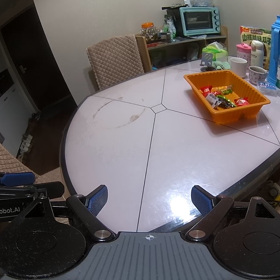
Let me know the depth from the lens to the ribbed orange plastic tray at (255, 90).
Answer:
41.7 cm
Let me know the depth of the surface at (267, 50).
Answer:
56.0 cm
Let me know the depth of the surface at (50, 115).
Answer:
257.3 cm
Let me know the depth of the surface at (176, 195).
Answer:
32.4 cm
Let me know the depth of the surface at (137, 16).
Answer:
123.8 cm
